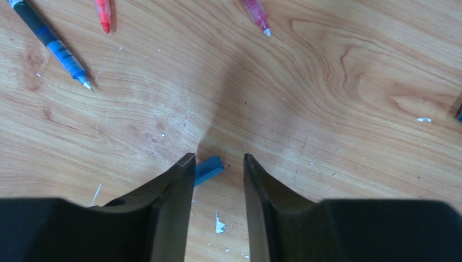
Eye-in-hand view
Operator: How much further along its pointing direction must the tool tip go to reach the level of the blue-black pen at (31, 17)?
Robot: 2.5 inches.
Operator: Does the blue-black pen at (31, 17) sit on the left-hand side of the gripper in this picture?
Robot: Yes.
